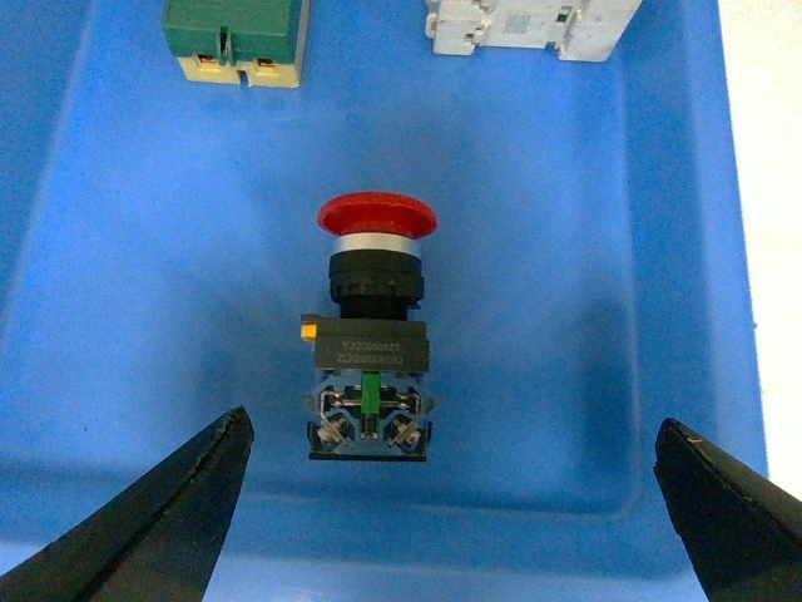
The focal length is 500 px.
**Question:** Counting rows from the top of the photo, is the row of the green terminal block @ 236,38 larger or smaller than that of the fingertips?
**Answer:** smaller

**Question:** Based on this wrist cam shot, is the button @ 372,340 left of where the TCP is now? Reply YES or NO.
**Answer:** YES

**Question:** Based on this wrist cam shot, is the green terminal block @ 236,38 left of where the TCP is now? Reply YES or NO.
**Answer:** YES

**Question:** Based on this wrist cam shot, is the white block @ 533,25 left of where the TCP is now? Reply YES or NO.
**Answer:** NO

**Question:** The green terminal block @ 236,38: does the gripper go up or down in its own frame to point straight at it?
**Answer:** up

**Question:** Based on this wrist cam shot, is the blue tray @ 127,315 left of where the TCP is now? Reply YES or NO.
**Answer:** YES

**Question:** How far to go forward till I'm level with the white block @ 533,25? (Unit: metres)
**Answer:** 0.145 m

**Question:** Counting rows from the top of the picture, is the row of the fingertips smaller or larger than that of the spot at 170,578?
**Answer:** smaller

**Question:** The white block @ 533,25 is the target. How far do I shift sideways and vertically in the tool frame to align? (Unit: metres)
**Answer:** right: 0.043 m, up: 0.068 m

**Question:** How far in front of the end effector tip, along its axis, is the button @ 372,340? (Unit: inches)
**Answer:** 1.5 in

